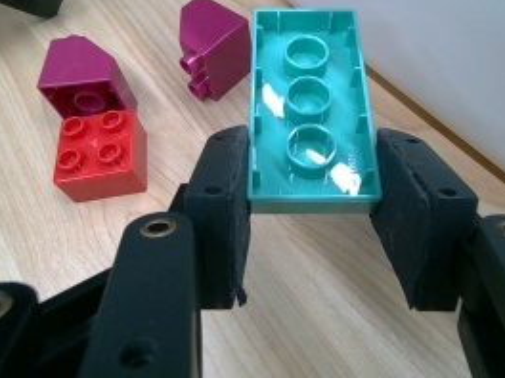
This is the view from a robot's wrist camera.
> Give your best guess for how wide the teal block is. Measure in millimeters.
32 mm
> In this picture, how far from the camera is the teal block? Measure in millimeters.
107 mm
